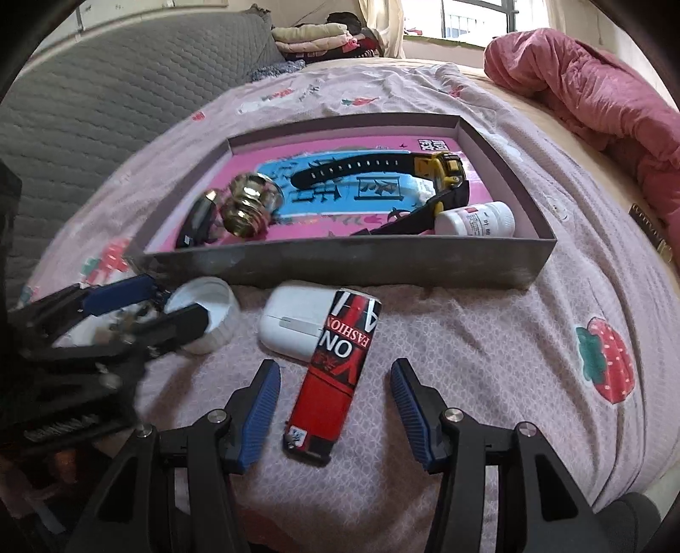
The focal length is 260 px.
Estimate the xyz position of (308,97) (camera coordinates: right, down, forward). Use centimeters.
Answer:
(-6.2, -43.6, 44.1)

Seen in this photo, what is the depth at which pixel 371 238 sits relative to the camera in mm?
118

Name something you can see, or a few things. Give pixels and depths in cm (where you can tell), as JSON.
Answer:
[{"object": "red lighter", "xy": [340, 365], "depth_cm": 10.9}, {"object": "crumpled red duvet", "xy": [595, 84]}, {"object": "small white pill bottle", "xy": [475, 219], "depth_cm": 12.2}, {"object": "brass knob", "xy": [249, 206], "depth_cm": 15.4}, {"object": "yellow-and-black wristwatch", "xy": [442, 170], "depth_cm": 13.6}, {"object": "pink strawberry-print sheet", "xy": [488, 339], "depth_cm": 12.0}]

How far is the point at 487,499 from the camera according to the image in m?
0.075

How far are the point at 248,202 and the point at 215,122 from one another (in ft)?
1.635

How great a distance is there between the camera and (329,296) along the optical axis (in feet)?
0.450

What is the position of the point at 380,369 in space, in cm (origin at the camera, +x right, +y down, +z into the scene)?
(2.1, 3.5, 12.3)

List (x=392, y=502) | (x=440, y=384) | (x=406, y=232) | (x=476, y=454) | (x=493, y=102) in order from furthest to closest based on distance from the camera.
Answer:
(x=493, y=102)
(x=406, y=232)
(x=440, y=384)
(x=392, y=502)
(x=476, y=454)

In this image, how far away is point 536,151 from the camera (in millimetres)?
227

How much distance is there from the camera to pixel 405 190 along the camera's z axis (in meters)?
0.188

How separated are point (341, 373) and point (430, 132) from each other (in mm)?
288

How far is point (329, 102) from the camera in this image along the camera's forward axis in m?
0.391

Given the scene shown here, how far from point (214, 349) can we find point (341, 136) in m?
0.270

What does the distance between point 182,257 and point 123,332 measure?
0.245 ft

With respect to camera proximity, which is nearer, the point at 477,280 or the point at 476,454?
the point at 476,454

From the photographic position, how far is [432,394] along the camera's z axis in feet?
0.293

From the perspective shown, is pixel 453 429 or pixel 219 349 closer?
pixel 453 429

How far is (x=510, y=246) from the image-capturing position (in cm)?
10.8
